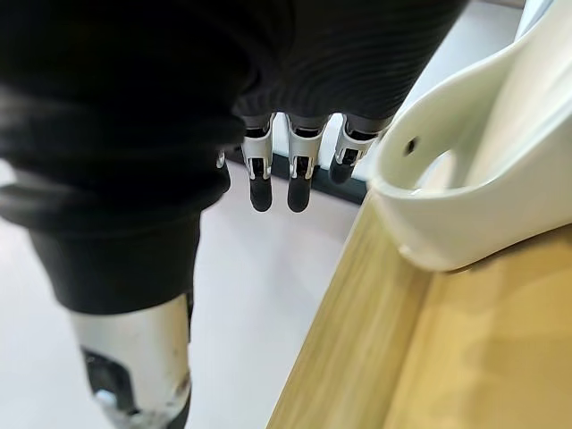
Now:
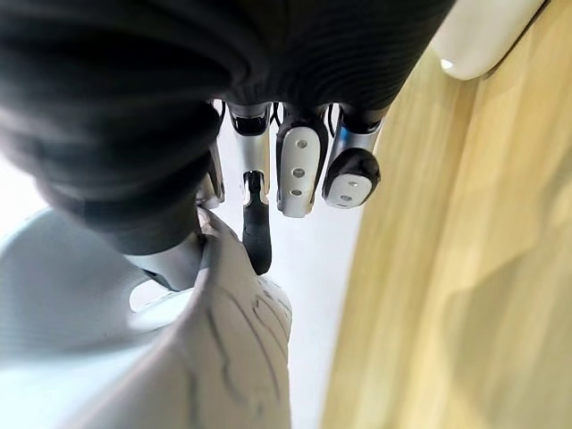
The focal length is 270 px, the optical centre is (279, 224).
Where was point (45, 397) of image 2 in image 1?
out of view
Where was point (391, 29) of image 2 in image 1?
on the gripper
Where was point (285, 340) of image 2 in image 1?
out of view
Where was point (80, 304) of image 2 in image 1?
out of view
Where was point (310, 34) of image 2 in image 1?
on the gripper
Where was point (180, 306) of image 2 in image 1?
out of view
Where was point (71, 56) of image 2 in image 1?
on the gripper
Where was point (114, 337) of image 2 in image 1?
out of view
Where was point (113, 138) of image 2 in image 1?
on the gripper
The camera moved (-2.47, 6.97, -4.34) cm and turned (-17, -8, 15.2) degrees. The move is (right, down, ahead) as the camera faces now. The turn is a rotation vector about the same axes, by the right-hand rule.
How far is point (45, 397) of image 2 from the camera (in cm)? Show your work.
Same point in image 1: out of view, so can't triangulate
Depth by eye ~ 8.9 cm
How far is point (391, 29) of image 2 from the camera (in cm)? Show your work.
Same point in image 1: it moves with the camera, so can't triangulate
Depth by eye ~ 5.1 cm
